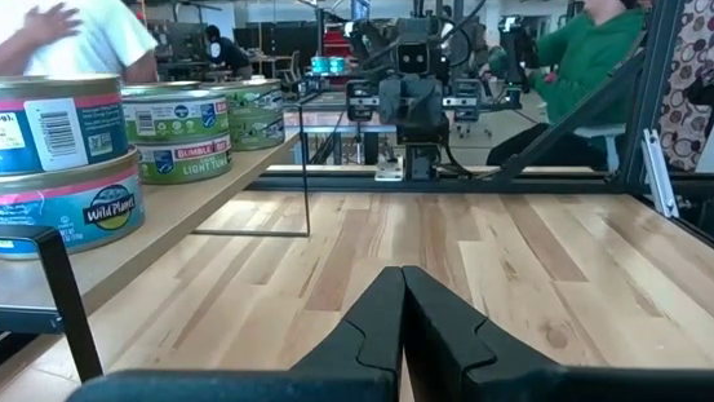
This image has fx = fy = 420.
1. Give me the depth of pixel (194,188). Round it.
Roughly 32 centimeters.
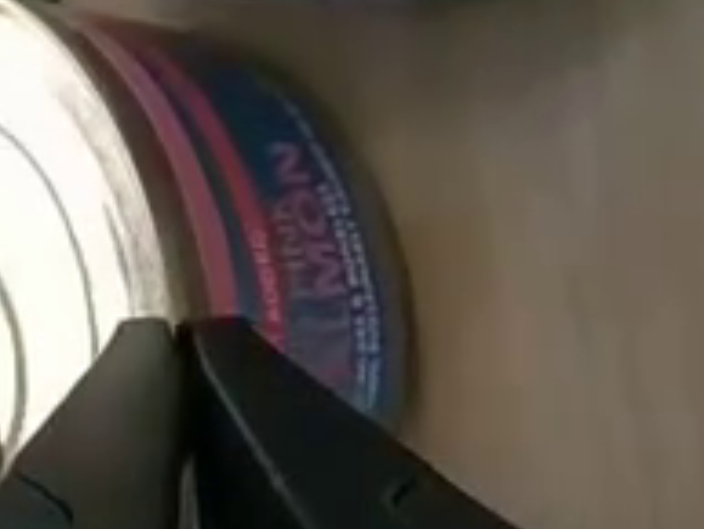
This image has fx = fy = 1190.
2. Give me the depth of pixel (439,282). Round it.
Roughly 14 centimeters.
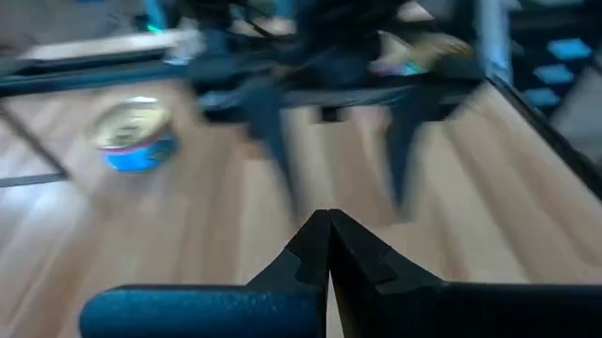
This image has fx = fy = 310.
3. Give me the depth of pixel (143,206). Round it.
Roughly 30 centimeters.
